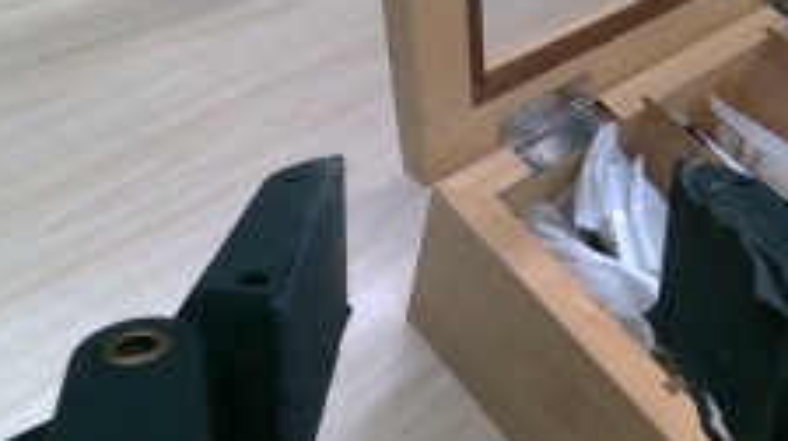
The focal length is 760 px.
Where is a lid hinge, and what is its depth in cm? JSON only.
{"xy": [551, 127], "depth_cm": 23.1}
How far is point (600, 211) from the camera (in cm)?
21.3
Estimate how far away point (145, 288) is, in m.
0.261
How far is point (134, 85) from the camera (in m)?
0.318
